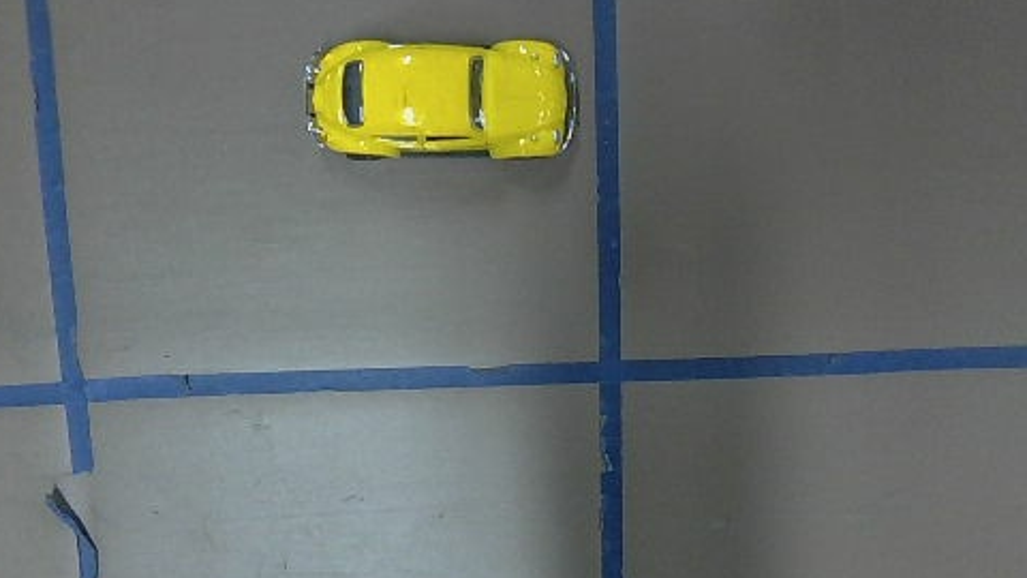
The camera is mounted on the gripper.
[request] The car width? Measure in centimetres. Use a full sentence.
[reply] Width-wise, the car comes in at 4.3 centimetres.
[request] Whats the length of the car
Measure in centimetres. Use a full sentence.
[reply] The maximum extent of the car is roughly 11.2 centimetres.
